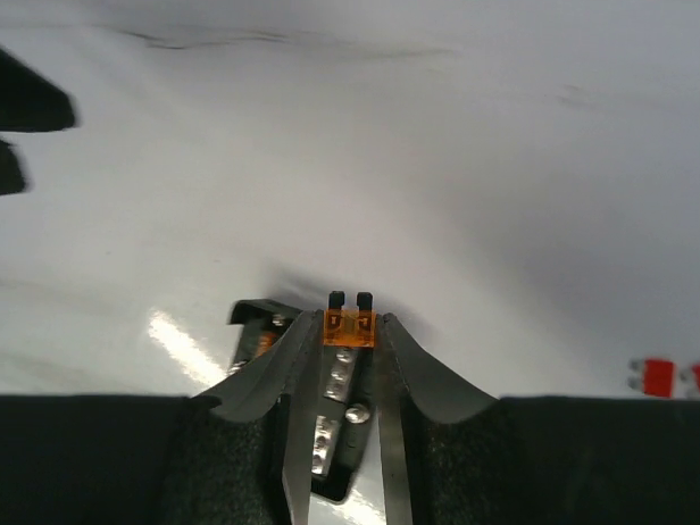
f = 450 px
the spot at pixel x=541, y=119 range from camera	24.1 cm
the spot at pixel x=119, y=56 camera range	29.7 cm
sensor-to-spot at pixel x=151, y=210 distance	28.7 cm
depth of the spot at pixel x=301, y=503	8.6 cm
measured depth of the spot at pixel x=50, y=188	30.4 cm
estimated depth of the spot at pixel x=164, y=365	28.1 cm
